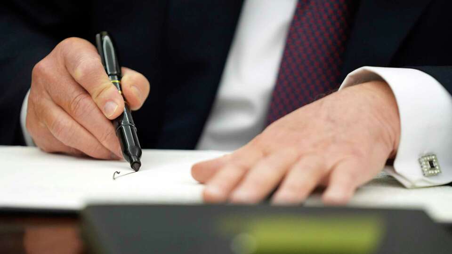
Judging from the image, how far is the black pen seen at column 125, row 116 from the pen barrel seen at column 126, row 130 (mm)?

17

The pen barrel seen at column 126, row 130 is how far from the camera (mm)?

671

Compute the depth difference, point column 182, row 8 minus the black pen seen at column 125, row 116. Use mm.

186

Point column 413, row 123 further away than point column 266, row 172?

yep

